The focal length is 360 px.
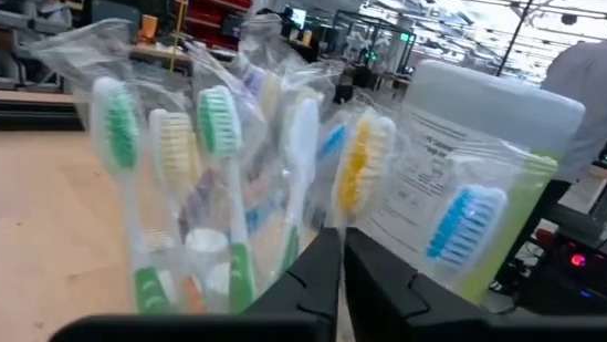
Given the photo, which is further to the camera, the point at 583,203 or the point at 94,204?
the point at 583,203

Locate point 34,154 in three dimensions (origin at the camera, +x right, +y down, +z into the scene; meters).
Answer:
(-0.316, -0.019, 0.418)

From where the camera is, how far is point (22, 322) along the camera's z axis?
0.719 ft

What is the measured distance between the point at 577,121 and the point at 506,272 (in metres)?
2.414

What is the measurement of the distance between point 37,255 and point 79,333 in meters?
0.305

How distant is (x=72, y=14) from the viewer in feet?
6.003

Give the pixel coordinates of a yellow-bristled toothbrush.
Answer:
[360,168]

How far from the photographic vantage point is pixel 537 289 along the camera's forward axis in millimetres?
1961

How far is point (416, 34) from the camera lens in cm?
477.4

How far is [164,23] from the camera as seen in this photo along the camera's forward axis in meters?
2.310

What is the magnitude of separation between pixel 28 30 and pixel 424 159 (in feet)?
6.751

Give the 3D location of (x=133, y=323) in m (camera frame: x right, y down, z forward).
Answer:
(-0.017, 0.015, 0.034)

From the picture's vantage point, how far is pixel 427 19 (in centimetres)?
466.0

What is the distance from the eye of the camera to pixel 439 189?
215mm

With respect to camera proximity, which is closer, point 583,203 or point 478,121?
point 478,121

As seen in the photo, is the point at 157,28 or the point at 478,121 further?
the point at 157,28

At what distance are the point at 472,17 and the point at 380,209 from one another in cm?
486.7

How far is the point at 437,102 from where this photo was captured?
0.213 m
